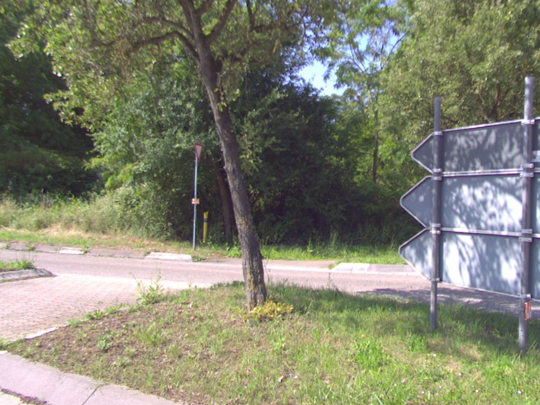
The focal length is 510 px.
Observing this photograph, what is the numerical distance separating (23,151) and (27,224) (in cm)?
595

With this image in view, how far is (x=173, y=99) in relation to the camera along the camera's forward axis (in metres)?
16.5

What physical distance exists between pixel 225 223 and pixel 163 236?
2448 mm

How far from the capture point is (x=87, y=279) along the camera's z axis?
9.52m

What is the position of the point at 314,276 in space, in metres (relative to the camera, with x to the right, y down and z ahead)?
(0.94, 1.47, 10.42)

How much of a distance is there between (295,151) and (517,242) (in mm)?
12417

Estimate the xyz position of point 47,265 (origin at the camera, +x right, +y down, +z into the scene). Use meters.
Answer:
(-4.87, 1.35, 11.92)

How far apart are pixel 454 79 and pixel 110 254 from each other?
10.1m

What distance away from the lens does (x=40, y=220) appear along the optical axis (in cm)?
2000

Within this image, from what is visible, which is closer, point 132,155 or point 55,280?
point 55,280

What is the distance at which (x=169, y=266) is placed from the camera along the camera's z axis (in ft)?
40.0

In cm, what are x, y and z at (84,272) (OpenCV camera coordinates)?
(-367, 135, 1068)

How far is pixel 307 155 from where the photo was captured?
1620 centimetres

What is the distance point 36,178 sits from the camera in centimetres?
2532

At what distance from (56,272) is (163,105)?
7.34m

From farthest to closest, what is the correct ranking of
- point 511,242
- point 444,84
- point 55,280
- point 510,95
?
point 444,84, point 510,95, point 55,280, point 511,242

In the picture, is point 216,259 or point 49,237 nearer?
point 216,259

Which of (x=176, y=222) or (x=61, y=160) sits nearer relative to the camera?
(x=176, y=222)

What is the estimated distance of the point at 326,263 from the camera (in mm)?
13200

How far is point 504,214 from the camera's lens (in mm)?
4119

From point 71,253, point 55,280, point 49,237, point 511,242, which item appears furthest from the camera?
point 49,237

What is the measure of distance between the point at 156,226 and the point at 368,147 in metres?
8.12

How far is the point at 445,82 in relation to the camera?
11859mm
